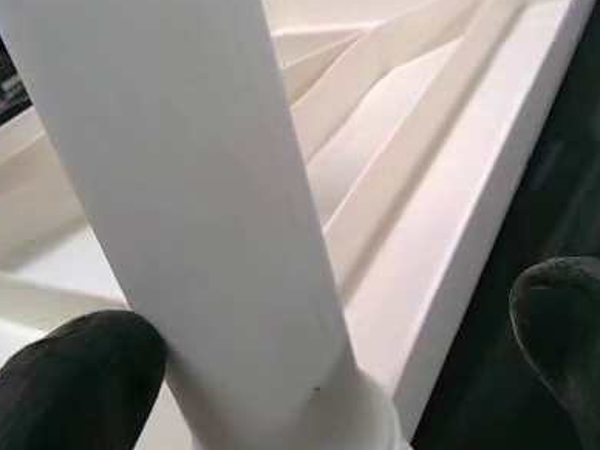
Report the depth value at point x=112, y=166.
0.083 m
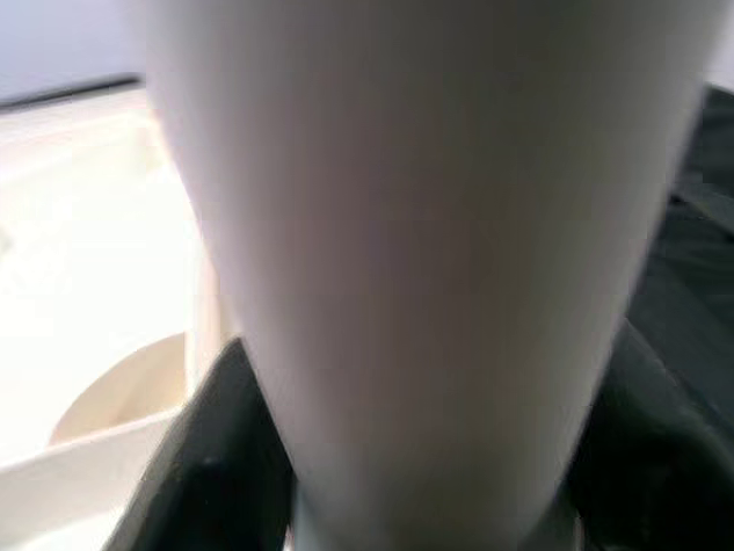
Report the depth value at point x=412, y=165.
0.042 m
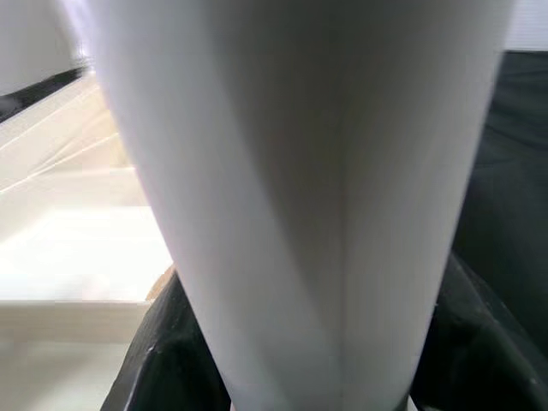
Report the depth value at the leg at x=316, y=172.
0.048 m
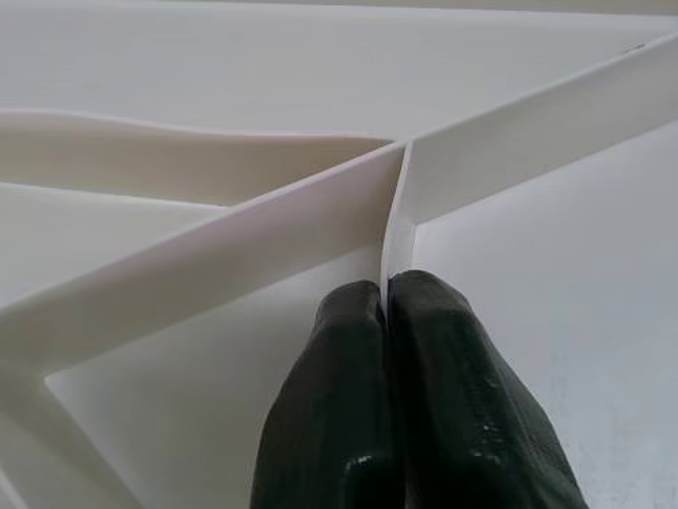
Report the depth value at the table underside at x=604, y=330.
0.111 m
